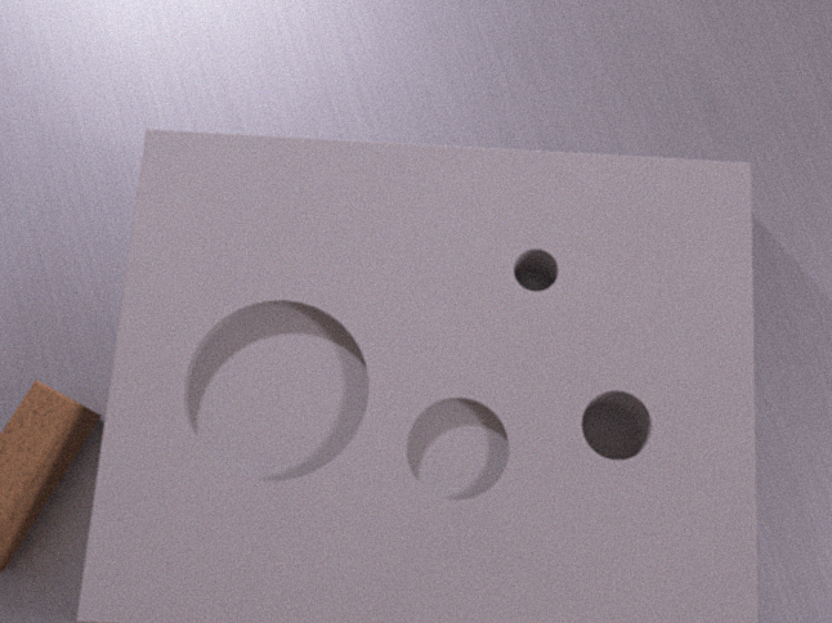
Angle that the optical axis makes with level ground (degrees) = 74
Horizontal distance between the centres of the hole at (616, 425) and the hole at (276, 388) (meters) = 0.098
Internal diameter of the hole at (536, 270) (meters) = 0.013
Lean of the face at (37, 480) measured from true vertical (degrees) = 1
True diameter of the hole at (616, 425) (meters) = 0.020
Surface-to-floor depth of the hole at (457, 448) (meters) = 0.004
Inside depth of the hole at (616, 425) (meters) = 0.019
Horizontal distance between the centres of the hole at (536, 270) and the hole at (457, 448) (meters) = 0.058
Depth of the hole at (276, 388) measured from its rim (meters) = 0.004
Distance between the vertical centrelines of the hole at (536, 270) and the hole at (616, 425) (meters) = 0.052
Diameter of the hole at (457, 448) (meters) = 0.029
